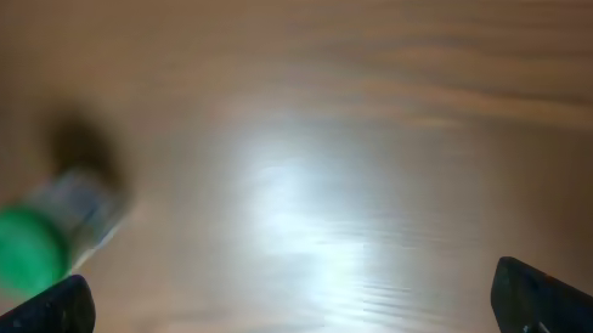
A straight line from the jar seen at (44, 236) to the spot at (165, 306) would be 0.144 meters long.
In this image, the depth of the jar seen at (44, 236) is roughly 0.263 meters.
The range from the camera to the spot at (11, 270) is 0.264 meters.
